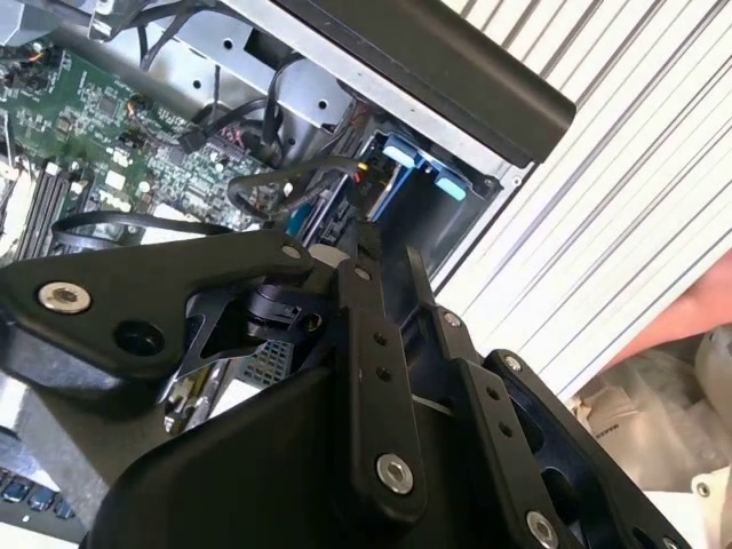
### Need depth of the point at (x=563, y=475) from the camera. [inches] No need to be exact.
4 inches

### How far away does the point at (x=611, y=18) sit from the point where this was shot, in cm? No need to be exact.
33 centimeters

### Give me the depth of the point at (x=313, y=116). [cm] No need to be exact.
27 centimeters

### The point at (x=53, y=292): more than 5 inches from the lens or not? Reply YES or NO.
NO

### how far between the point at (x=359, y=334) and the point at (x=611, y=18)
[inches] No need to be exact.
14 inches

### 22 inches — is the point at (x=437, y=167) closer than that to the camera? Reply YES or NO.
YES

